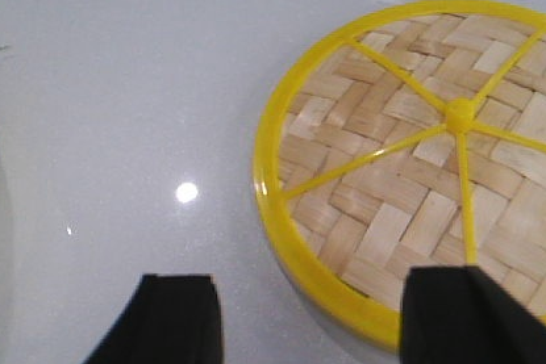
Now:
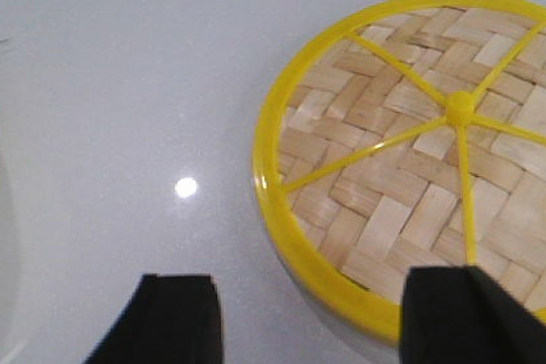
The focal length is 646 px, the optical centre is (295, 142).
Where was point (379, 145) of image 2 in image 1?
[379, 151]
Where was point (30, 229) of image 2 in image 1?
[31, 235]
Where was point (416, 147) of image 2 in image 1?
[416, 154]
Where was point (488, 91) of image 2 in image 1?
[488, 98]
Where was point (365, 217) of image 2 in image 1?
[365, 224]
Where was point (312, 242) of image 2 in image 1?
[312, 248]
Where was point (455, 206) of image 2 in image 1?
[455, 213]
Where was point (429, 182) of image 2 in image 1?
[429, 189]
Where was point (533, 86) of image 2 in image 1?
[533, 93]
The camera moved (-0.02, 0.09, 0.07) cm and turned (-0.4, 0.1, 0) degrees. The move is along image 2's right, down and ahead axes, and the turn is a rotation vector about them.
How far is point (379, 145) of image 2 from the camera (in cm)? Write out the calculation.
Match in image 1: (379, 151)
Lens distortion: small
Corrected for the turn = (379, 151) rotated by (0.4, -0.1, 0) degrees = (378, 146)
Shift in x = 378 - 379 = -1 px, too small to triangulate
Estimated depth ~ 33.2 cm
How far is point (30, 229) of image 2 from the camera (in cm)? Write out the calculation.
Match in image 1: (31, 235)
Lens distortion: small
Corrected for the turn = (31, 235) rotated by (0.4, -0.1, 0) degrees = (30, 230)
Shift in y = 230 - 229 = 1 px, too small to triangulate
Estimated depth ~ 36.4 cm
